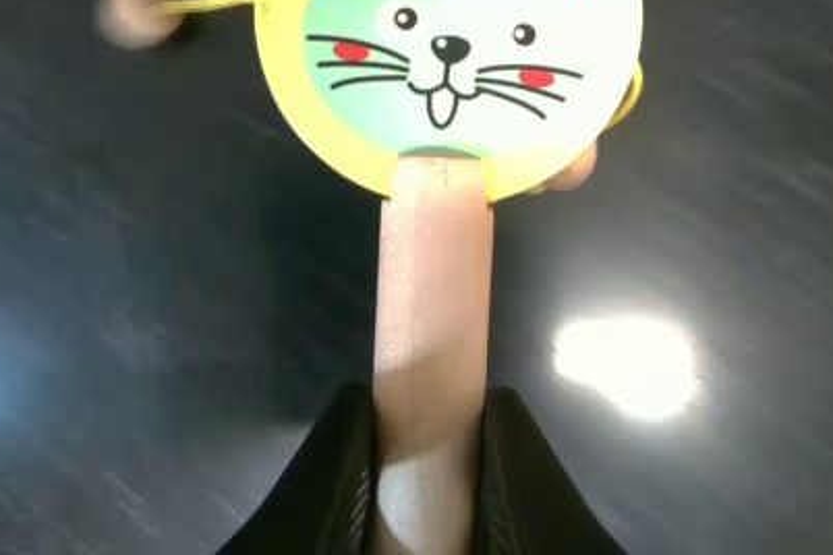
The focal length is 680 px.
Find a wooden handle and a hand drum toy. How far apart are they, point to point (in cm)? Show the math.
Wooden handle: pixel (432, 286), depth ≈ 8.6 cm
Hand drum toy: pixel (442, 7), depth ≈ 8.4 cm
Gap in the image plane ≈ 3.5 cm
Depth gap = 8.6 − 8.4 = 0.2 cm
Straight-line distance = √(gap in the image plane² + depth gap²) = √(3.5² + 0.2²) = 3.5 cm
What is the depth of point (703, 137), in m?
0.129
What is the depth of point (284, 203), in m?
0.128
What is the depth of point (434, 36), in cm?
8.4
